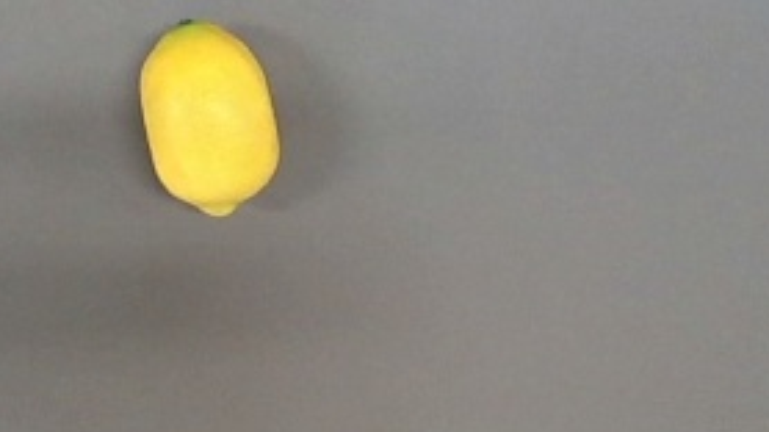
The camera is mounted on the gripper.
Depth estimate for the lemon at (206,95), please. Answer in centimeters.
47.6 cm
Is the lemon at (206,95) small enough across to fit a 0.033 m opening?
no
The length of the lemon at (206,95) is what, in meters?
0.089 m
